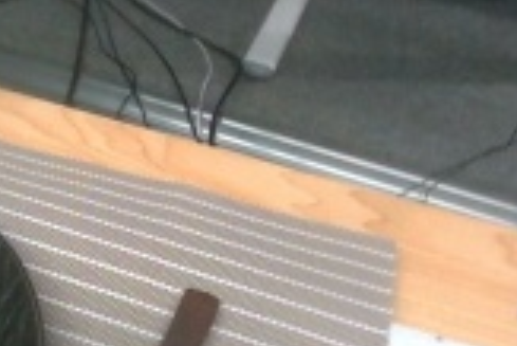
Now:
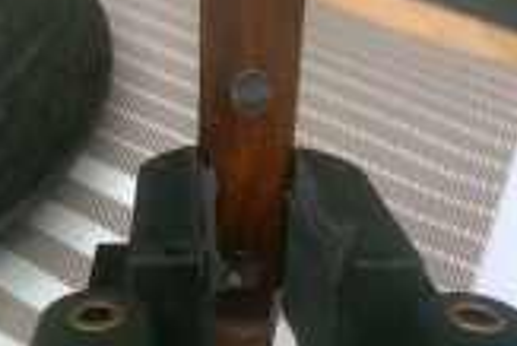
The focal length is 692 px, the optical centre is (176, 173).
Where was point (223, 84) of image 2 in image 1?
moved
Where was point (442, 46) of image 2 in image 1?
[319, 222]
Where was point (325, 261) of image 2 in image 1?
on the gripper
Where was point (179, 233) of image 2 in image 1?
out of view
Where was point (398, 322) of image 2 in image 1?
on the gripper
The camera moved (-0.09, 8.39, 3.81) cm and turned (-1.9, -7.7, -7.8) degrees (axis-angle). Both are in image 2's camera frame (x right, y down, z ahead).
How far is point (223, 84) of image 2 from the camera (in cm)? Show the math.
In image 1: it moved, so can't triangulate
Depth by eye: about 8.3 cm
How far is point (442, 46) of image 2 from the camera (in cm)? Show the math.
In image 1: (319, 222)
Lens distortion: small
Without the rotation = (319, 222) rotated by (1.9, 7.7, 7.8) degrees = (412, 226)
Parallax in y = 226 - 46 = 180 px
Pixels from centre = 226 - 173 = 53 px
Depth = (focal length * move down - pixels from centre * move ahead) / parallax = (692 * 8.39 - 53 * 3.81) / 180 = (5805.88 - 201.93) / 180 = 5603.95 / 180 = 31.1 cm
